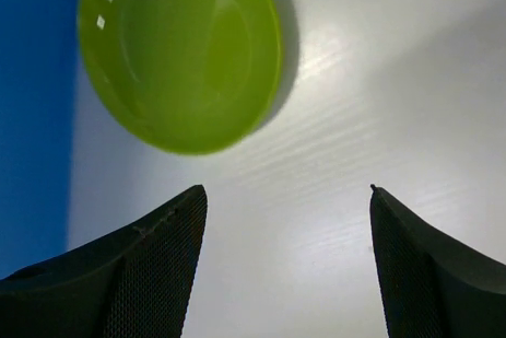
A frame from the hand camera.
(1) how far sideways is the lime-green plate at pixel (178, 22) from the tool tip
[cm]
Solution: 7.8 cm left
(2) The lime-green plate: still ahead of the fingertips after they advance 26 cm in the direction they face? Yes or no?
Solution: no
